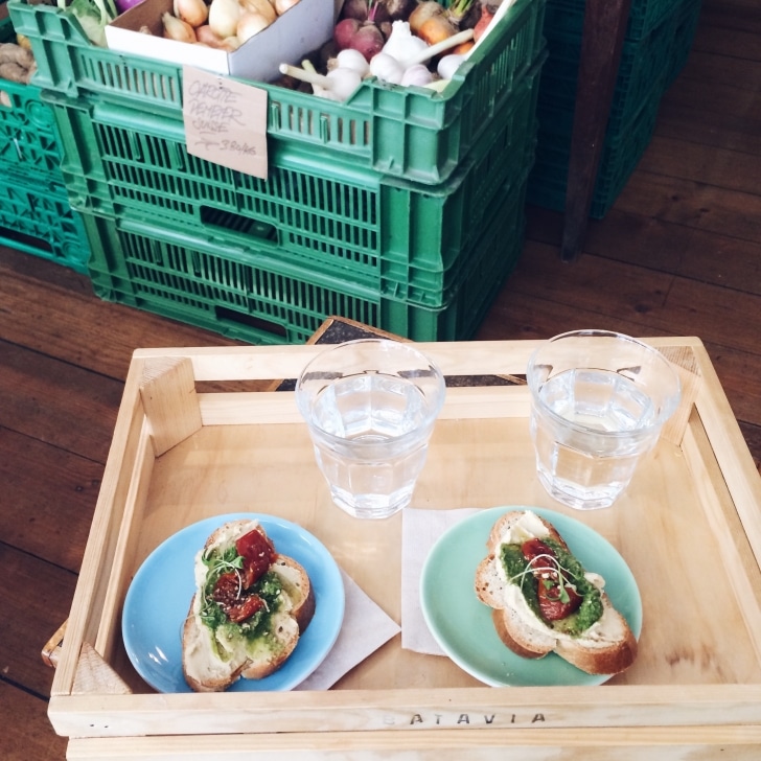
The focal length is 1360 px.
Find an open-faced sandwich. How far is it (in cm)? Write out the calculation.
Location: (243, 607)
Opposite edges: (220, 689), (261, 526)
Size in pixels = √((261 - 220)² + (689 - 526)²) = 168 px
True size ≈ 11.6 cm
Distance from the camera = focal length · true size / size in pixels = 1360 · 11.6 / 168 = 93.9 cm
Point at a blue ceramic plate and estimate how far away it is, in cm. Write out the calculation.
Location: (178, 591)
Opposite edges: (121, 618), (343, 589)
Size in pixels = √((343 - 121)² + (618 - 589)²) = 224 px
True size ≈ 15.9 cm
Distance from the camera = focal length · true size / size in pixels = 1360 · 15.9 / 224 = 96.5 cm
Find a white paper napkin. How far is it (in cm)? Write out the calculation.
Location: (412, 570)
Opposite edges: (411, 649), (428, 510)
Size in pixels = √((428 - 411)² + (649 - 510)²) = 140 px
True size ≈ 10.4 cm
Distance from the camera = focal length · true size / size in pixels = 1360 · 10.4 / 140 = 101.0 cm
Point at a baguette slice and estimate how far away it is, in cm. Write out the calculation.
Location: (238, 649)
Opposite edges: (205, 691), (284, 555)
Size in pixels = √((284 - 205)² + (691 - 555)²) = 157 px
True size ≈ 10.7 cm
Distance from the camera = focal length · true size / size in pixels = 1360 · 10.7 / 157 = 92.7 cm
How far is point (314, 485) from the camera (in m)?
1.064
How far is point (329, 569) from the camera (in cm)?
98.5
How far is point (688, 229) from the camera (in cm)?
208.8
